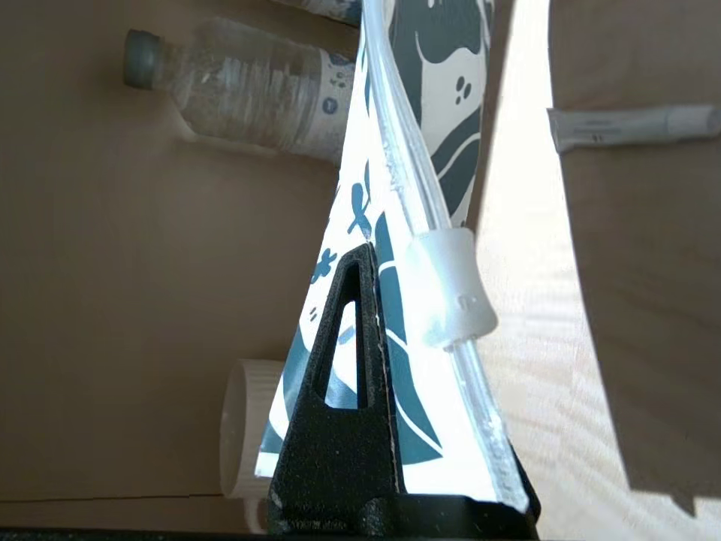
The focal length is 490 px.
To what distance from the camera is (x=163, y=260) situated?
0.356 metres

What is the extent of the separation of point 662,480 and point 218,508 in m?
0.331

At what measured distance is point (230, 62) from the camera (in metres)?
0.277

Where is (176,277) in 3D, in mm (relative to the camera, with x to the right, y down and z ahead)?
(-138, 6, 360)

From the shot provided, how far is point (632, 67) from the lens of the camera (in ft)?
0.625

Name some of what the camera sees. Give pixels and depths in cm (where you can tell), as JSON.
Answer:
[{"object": "white slider", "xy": [450, 288]}, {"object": "small white tube", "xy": [634, 127], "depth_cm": 17.6}, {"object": "printed bag", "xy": [412, 361]}]

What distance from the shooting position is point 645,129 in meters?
0.173

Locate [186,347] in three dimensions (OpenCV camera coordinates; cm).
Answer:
(-13.3, 5.9, 36.7)

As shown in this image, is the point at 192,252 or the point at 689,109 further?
the point at 192,252

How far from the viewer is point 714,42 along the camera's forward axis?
165mm

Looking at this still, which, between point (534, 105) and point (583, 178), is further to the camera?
point (534, 105)

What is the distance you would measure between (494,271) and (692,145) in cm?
9.9

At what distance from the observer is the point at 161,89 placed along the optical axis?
0.941 ft

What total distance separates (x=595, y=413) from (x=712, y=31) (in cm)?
13.5

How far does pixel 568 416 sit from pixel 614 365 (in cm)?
2.8

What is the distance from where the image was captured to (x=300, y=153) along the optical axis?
32.3 cm

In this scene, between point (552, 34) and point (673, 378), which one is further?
point (552, 34)

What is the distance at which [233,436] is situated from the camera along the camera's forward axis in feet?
1.165
